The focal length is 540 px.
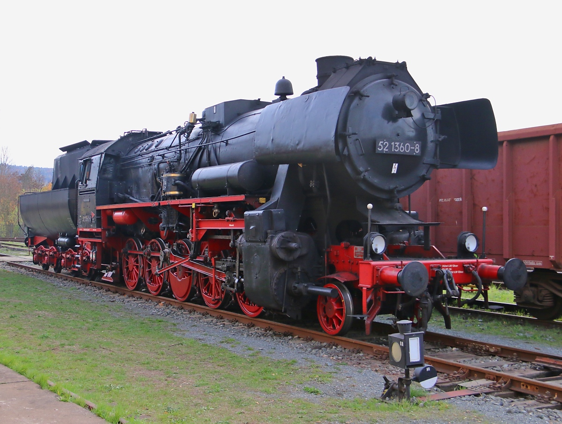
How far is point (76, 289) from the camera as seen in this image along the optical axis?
1370 centimetres

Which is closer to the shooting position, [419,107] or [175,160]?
[419,107]

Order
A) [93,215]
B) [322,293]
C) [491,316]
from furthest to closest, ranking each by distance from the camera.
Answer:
1. [93,215]
2. [491,316]
3. [322,293]

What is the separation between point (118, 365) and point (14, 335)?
94.3 inches

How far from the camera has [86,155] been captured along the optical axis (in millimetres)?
15227

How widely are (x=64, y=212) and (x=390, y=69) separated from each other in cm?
1195

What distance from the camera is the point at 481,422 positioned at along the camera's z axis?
4.32m

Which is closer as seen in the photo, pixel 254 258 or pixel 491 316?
pixel 254 258

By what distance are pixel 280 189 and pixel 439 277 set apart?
2593mm

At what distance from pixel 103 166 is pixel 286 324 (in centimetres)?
783

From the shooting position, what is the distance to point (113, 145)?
14.4 m

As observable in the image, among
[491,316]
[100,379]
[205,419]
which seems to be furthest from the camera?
[491,316]

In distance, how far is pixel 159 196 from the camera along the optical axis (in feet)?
37.8

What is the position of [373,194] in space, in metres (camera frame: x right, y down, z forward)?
(1.29, -0.25, 7.45)

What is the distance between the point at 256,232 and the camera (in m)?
7.78

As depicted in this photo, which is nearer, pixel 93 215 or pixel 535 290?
pixel 535 290

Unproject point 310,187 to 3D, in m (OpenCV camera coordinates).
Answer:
(0.44, -0.36, 7.93)

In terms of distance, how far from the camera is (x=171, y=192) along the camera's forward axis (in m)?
10.6

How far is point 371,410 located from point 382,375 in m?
1.24

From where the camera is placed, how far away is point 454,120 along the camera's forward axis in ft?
27.6

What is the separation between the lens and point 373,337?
7.61 metres

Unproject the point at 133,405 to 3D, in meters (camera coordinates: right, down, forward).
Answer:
(-1.26, 1.65, 4.57)

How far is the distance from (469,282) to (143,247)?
7.93 m
